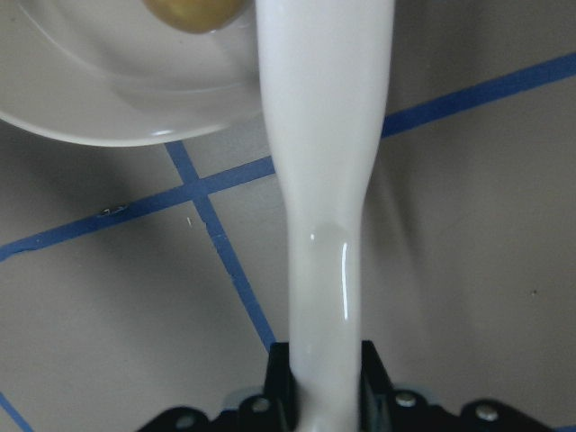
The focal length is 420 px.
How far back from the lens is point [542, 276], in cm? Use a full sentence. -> Point [542, 276] appears at a camera distance of 23.0cm.
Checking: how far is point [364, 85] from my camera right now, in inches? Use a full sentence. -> The distance between the lens and point [364, 85] is 4.5in.
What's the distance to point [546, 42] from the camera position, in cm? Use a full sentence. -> Point [546, 42] is at a depth of 18.1cm.
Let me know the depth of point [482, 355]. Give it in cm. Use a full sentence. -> Point [482, 355] lies at roughly 25.8cm from the camera.
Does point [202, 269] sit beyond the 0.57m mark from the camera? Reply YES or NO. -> NO
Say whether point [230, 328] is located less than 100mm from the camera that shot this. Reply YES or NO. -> NO
